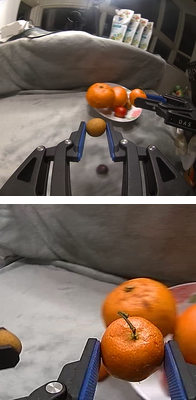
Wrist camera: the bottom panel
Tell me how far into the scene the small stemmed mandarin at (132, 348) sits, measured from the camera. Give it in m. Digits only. 0.109
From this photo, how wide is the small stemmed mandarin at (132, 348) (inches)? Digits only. 1.4
